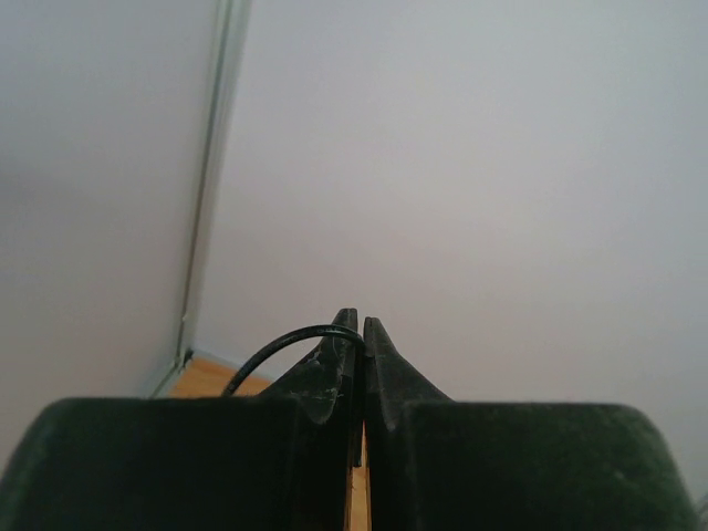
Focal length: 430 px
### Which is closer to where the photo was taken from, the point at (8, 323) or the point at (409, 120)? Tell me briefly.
The point at (8, 323).

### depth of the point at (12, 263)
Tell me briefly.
38 cm or so.

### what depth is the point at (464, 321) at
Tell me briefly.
About 81 cm from the camera.

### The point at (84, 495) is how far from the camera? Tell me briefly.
3 cm from the camera.

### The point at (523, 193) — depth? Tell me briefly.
Around 68 cm.

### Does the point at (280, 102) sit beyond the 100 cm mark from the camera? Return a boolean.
False

